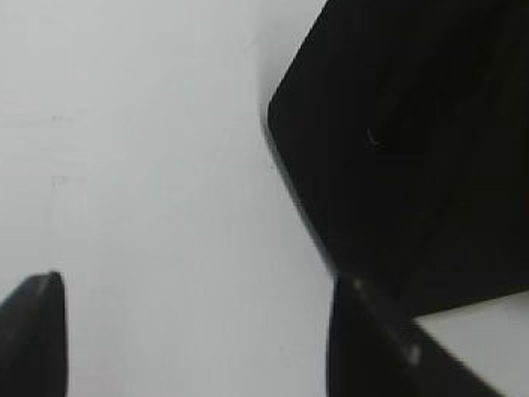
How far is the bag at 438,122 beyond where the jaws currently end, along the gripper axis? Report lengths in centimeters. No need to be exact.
22
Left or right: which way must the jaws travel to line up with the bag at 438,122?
right
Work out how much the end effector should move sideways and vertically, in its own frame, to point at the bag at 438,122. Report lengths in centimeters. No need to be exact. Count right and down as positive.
[11, 4]
